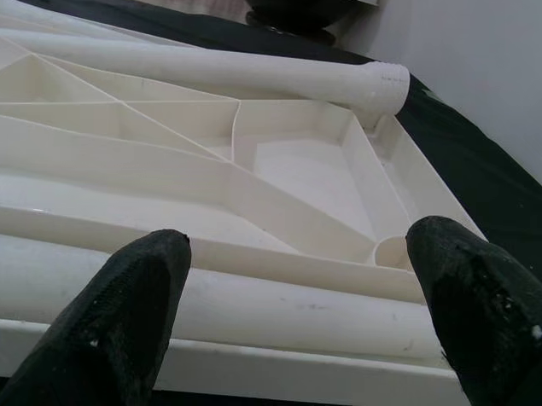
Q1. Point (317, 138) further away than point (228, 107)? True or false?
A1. True.

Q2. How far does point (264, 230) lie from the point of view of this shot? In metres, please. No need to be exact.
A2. About 0.21 m.

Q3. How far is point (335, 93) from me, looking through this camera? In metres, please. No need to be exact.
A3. About 0.34 m.

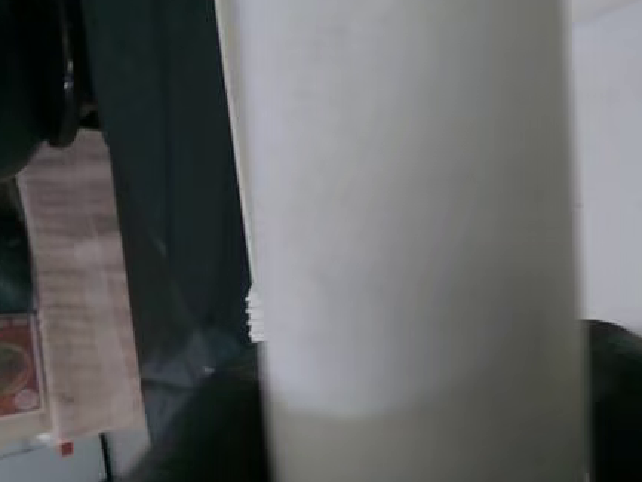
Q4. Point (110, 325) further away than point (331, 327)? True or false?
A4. True.

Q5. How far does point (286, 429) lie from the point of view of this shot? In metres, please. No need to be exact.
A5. About 0.07 m.

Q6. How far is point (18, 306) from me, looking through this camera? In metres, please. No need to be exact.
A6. About 1.06 m.

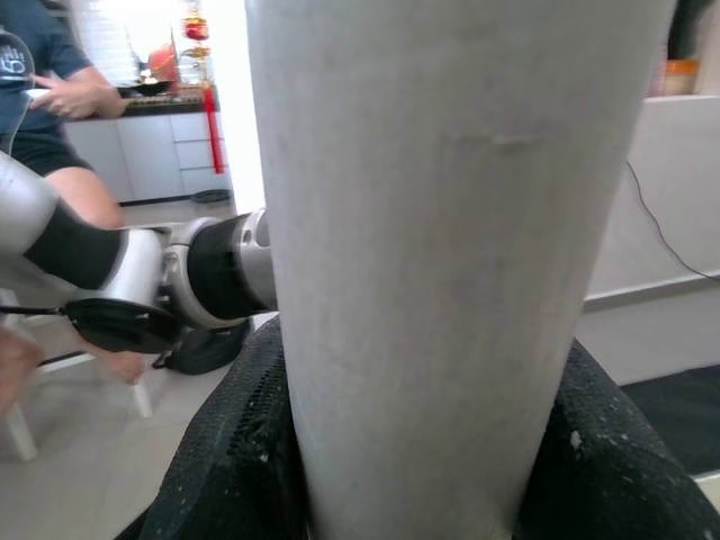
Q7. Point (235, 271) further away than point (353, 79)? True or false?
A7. True.

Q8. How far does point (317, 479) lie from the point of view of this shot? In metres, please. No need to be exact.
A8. About 0.06 m.

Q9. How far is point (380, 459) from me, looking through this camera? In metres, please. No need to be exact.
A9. About 0.06 m.

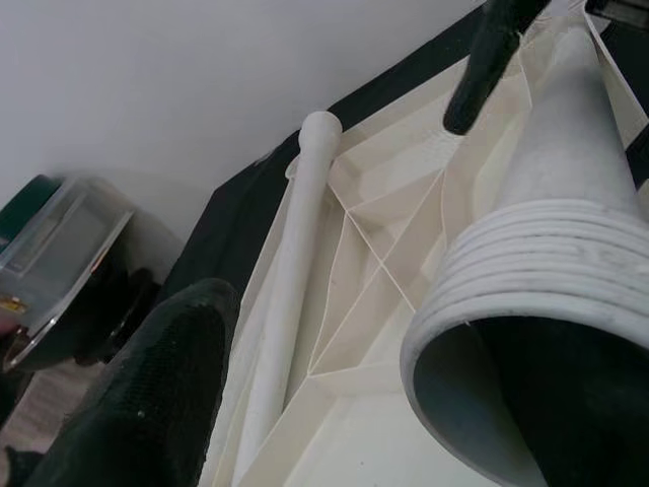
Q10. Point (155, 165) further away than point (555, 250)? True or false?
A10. True.

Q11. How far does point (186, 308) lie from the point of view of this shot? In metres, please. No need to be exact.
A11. About 0.08 m.

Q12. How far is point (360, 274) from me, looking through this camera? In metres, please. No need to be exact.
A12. About 0.36 m.

